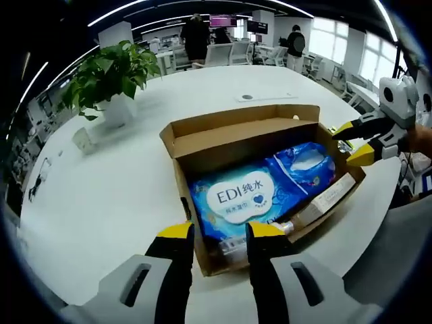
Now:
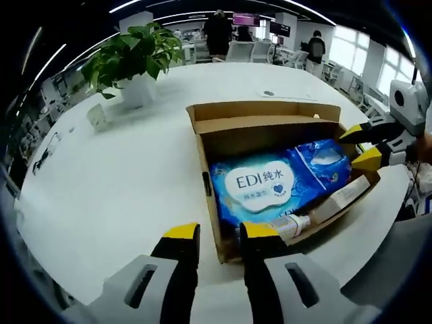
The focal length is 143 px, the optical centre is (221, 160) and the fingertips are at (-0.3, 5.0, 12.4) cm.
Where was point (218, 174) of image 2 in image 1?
[199, 191]
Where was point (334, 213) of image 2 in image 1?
[317, 217]
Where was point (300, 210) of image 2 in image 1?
[281, 218]
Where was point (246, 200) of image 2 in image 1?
[227, 213]
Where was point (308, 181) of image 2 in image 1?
[289, 187]
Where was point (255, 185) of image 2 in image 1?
[235, 199]
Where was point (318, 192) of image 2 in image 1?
[300, 197]
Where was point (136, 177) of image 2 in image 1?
[124, 198]
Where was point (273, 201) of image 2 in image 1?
[253, 212]
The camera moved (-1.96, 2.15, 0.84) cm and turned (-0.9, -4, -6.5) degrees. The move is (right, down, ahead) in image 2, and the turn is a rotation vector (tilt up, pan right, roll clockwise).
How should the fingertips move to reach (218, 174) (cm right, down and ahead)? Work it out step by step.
In image 1: (199, 191)
Lens distortion: small
With the camera's turn undone = (199, 191) rotated by (0.9, 4, 6.5) degrees = (206, 186)
Parallax in x = 206 − 218 = -12 px
Pixels from centre = 206 − 221 = -15 px
Depth = (focal length × move right − pixels from centre × move ahead) ÷ parallax = (143 × (-1.96) − (-15) × 0.84) ÷ (-12) = (-280.28 − (-12.6)) ÷ (-12) = -267.68 ÷ (-12) = 22.3 cm
Right of the camera = (x − centre x) × depth ÷ focal length = (218 − 221) × 22.3 ÷ 143 = -0.5 cm
Down from the camera = (y − centre y) × depth ÷ focal length = (174 − 160) × 22.3 ÷ 143 = 2.2 cm
Offset = (right, down, depth) − fingertips = (-0.5, 2.2, 22.3) − (-0.3, 5.0, 12.4) = (-0.2, -2.8, 9.9) cm
Between the fingers? no
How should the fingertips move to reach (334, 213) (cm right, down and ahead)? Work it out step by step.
In image 1: (317, 217)
Lens distortion: too large to triangulate
Estimated depth ≈ 14.3 cm
Right of the camera ≈ 16.0 cm
Down from the camera ≈ 7.5 cm
Offset = (right, down, depth) − fingertips = (16.0, 7.5, 14.3) − (-0.3, 5.0, 12.4) = (16.3, 2.5, 1.9) cm
Between the fingers? no
